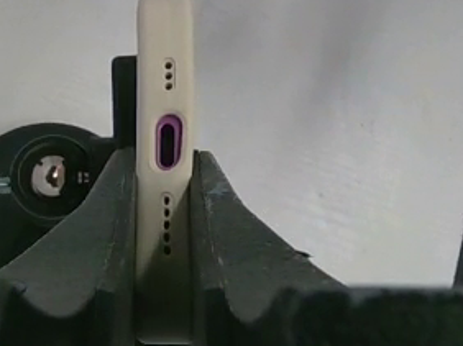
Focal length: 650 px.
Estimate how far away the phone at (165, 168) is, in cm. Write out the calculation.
Real size ≈ 1.1 cm
Edges: (136, 168), (190, 169)
Apparent size = √((190 − 136)² + (169 − 168)²) = 54 px
Depth = focal length × real size / apparent size = 650 × 1.1 / 54 = 13.2 cm
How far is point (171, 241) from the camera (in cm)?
12.8
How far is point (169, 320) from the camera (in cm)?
12.4
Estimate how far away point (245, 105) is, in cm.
41.8
